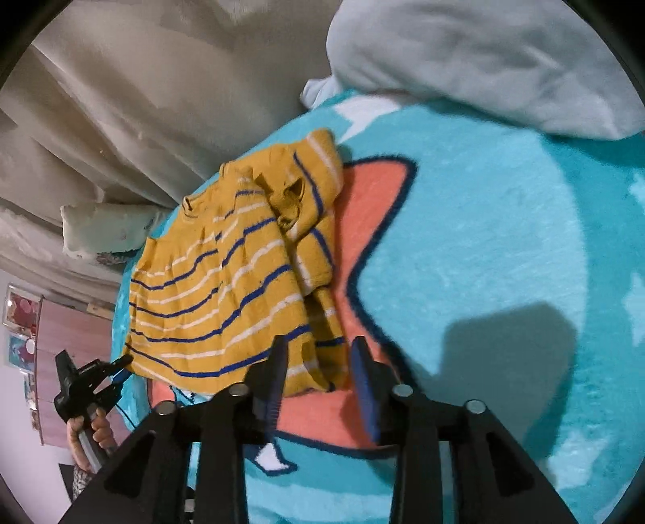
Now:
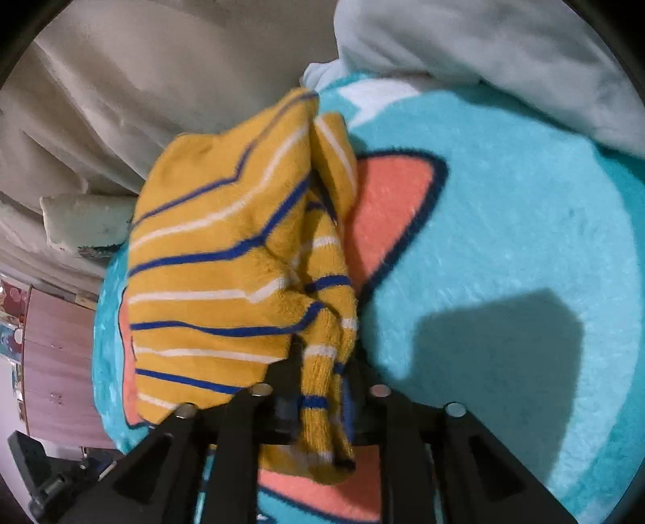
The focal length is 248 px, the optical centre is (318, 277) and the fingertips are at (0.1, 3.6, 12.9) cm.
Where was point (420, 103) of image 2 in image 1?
[399, 116]
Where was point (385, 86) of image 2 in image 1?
[371, 102]
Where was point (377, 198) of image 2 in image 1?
[360, 198]
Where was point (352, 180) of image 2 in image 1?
[337, 182]
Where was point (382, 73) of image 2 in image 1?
[369, 91]
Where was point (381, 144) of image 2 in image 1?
[368, 151]
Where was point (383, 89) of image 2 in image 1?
[370, 104]
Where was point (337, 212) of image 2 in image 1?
[325, 210]
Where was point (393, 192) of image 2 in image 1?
[373, 192]
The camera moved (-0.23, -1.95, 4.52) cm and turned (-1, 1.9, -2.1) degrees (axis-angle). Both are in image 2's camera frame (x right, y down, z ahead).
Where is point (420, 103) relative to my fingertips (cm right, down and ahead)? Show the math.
Match in image 1: (399, 116)
Lens distortion: too large to triangulate
Depth by eye ≈ 14.1 cm
Right of the camera ≈ 7.7 cm
Down from the camera ≈ -13.1 cm
Offset = (right, down, depth) − fingertips = (7.7, -13.1, 14.1) − (0.1, 3.6, 12.9) = (7.6, -16.7, 1.2) cm
Between the fingers? no
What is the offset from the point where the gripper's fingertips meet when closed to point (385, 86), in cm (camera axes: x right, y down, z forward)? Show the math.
Match in image 1: (371, 102)
Lens distortion: too large to triangulate
Depth by eye ≈ 16.5 cm
Right of the camera ≈ 5.8 cm
Down from the camera ≈ -16.8 cm
Offset = (right, down, depth) − fingertips = (5.8, -16.8, 16.5) − (0.1, 3.6, 12.9) = (5.7, -20.4, 3.6) cm
Between the fingers? no
